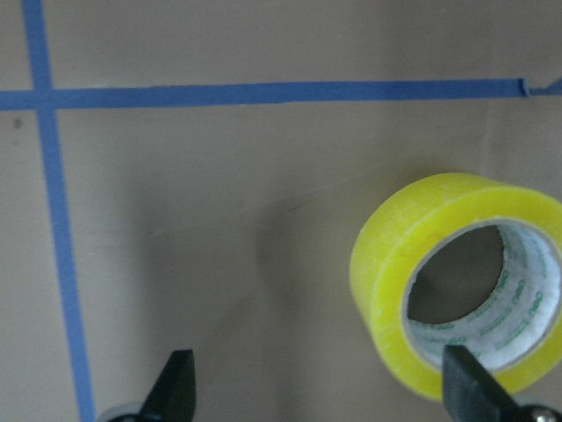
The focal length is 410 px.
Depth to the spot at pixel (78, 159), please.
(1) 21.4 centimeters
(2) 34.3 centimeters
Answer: (1) 21.4 centimeters
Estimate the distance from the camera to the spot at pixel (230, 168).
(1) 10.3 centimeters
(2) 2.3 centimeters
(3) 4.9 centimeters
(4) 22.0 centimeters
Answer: (4) 22.0 centimeters
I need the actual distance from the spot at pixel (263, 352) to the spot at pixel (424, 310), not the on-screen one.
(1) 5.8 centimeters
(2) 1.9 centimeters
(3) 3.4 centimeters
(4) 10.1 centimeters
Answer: (4) 10.1 centimeters
